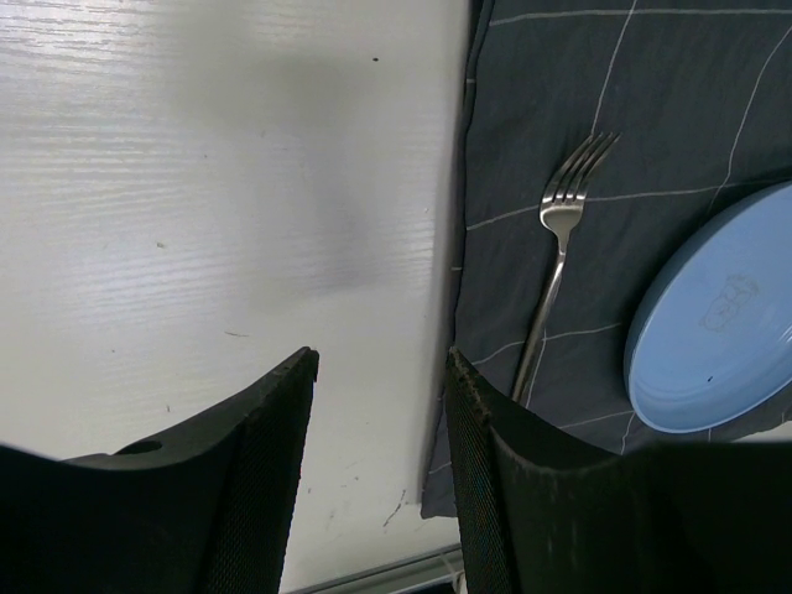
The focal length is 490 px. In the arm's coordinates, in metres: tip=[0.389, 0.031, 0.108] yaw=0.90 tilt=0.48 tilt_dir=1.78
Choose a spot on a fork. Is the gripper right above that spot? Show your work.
Fork: at (567, 186)
Spot straight below the gripper: (321, 243)
Offset right in the picture: about 0.125 m
Offset up in the picture: about 0.018 m
Picture right, in the arm's axes = (cos(yaw), sin(yaw)) = (cos(0.90), sin(0.90)) = (0.622, 0.783)
Picture up, in the arm's axes = (-sin(yaw), cos(yaw)) = (-0.783, 0.622)
Move = offset right * picture right + offset up * picture up = 0.125 * (0.622, 0.783) + 0.018 * (-0.783, 0.622) = (0.064, 0.109) m
Goal = tip + move = (0.389, 0.031) + (0.064, 0.109) = (0.453, 0.140) m
Length of the move = sqrt(0.064^2 + 0.109^2) = 0.126 m
Lined up (within 0.02 m)? 0.126 >= 0.02, so no
